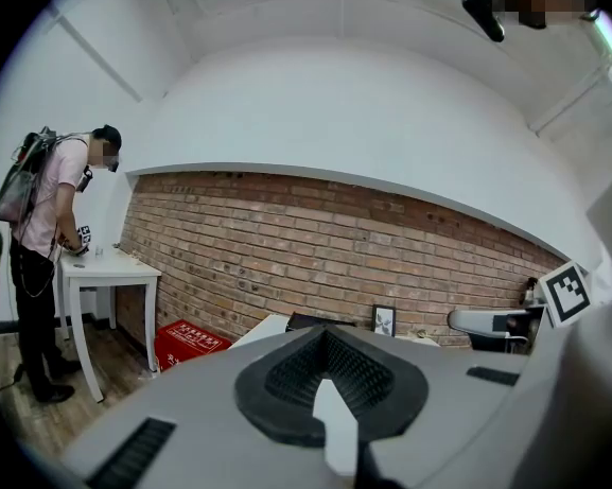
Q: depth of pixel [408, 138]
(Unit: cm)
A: 60
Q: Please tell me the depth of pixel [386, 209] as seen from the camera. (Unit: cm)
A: 72
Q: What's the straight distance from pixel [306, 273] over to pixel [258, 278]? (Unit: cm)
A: 24
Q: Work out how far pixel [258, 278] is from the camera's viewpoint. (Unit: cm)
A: 76
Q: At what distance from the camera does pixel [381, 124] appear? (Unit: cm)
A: 63
